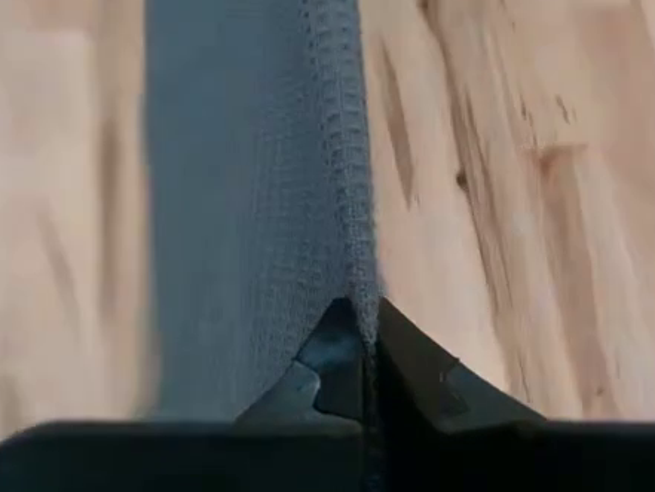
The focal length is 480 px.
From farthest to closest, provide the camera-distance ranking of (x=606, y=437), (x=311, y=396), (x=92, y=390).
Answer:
(x=92, y=390) → (x=311, y=396) → (x=606, y=437)

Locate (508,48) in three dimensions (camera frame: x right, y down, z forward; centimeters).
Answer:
(9.7, -10.6, 26.1)

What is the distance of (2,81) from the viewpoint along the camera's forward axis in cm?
23.1

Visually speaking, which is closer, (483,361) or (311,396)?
(311,396)

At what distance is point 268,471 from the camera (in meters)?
0.035

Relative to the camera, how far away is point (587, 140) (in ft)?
0.844

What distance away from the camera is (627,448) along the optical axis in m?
0.035

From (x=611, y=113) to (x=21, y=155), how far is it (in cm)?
30.2

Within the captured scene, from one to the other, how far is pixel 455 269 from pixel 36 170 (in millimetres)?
207

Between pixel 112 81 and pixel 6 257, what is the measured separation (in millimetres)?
98

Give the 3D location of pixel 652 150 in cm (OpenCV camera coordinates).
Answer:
(17.4, -5.1, 26.1)

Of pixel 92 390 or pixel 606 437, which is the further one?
pixel 92 390

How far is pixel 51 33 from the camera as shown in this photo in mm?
237

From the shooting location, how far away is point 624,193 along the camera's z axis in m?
0.255

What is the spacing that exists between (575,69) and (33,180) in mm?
284

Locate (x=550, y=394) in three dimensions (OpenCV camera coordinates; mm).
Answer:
(107, 72, 235)

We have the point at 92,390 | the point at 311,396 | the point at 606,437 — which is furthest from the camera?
the point at 92,390

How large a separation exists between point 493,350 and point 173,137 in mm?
186

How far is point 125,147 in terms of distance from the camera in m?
0.232

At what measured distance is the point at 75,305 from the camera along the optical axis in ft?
0.720

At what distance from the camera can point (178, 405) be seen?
215 millimetres

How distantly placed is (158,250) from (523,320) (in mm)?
179

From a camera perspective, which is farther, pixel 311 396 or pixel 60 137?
pixel 60 137
